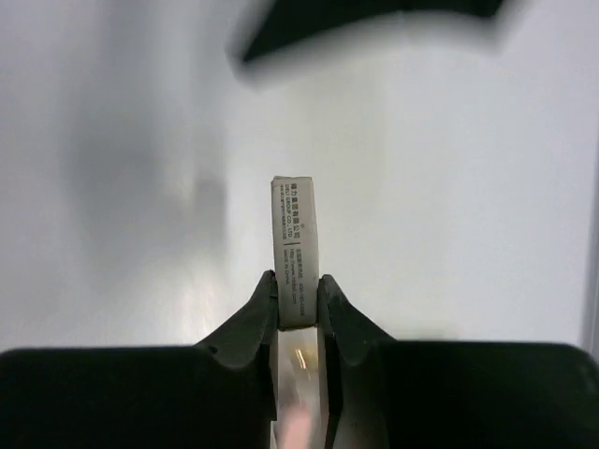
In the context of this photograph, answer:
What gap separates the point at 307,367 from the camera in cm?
34.7

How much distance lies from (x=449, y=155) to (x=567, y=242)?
23.1 centimetres

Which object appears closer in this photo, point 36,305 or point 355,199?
point 36,305

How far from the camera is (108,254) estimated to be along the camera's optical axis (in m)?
0.274

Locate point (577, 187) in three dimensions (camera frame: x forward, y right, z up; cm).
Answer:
(46.8, 34.8, 5.3)

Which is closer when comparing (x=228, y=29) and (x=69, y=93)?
(x=69, y=93)

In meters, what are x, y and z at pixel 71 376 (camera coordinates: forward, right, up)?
(0.033, -0.021, -0.013)

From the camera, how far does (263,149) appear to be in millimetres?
309

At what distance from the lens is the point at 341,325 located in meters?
0.092

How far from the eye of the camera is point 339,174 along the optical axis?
338 mm

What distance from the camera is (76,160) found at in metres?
0.260

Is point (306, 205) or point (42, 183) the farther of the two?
point (42, 183)

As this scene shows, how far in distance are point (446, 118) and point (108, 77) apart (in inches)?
12.17

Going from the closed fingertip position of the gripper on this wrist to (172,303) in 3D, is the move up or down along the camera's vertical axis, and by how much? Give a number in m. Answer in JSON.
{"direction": "down", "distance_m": 0.039}

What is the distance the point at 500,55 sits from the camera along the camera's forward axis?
15.53 inches

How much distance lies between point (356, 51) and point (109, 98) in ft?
0.688

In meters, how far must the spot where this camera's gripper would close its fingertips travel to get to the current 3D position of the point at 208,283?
0.177

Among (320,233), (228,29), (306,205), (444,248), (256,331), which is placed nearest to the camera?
(256,331)

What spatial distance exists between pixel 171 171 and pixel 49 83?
0.318 feet

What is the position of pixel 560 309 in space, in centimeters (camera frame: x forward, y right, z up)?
(48.5, 33.8, -10.7)

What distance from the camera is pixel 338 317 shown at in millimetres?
96

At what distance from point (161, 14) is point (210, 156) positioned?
0.108 meters

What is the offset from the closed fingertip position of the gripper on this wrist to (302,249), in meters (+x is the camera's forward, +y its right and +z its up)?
(0.003, 0.001, 0.013)

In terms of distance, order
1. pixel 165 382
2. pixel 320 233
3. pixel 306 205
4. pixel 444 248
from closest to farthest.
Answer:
pixel 165 382 < pixel 306 205 < pixel 320 233 < pixel 444 248

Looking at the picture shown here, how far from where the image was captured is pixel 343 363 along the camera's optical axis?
0.063 m

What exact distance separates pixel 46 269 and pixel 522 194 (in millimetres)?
479

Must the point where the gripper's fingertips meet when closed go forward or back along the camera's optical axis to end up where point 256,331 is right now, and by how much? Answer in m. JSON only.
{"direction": "back", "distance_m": 0.061}
